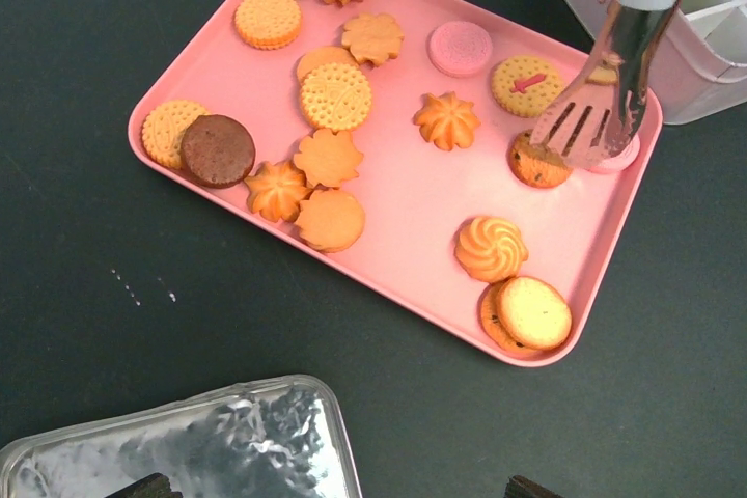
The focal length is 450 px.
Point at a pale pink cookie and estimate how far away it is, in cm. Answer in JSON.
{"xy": [461, 44], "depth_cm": 32.0}
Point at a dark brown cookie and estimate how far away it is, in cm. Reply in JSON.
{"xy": [216, 149], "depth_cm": 26.9}
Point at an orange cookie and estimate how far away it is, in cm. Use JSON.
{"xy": [329, 158], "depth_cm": 27.8}
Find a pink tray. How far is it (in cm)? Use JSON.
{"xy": [423, 187], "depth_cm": 28.8}
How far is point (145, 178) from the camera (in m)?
0.293
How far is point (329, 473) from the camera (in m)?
0.235
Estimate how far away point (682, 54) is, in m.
0.271
